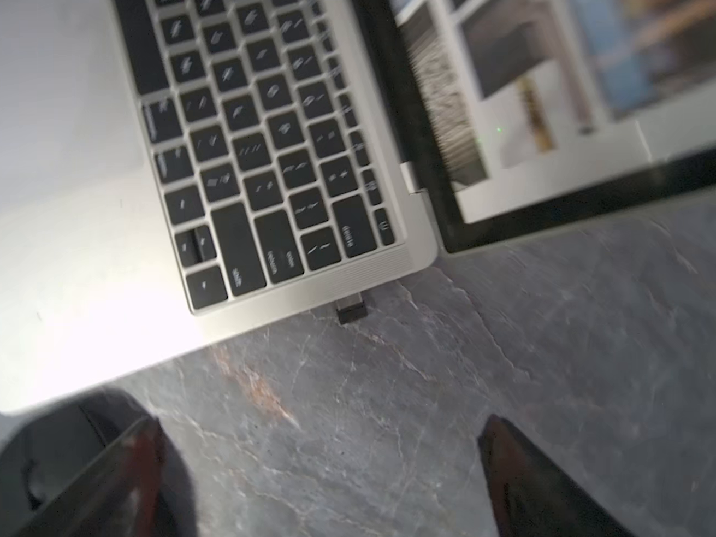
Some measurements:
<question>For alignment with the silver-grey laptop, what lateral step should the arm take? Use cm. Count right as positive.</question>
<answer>-3.3</answer>
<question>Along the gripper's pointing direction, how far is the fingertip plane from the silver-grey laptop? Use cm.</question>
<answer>12.7</answer>
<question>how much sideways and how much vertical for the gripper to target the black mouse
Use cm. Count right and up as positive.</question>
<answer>[-11.3, -5.6]</answer>
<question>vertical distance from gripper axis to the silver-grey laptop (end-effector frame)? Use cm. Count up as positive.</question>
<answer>5.9</answer>
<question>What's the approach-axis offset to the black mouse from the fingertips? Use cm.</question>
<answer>3.7</answer>
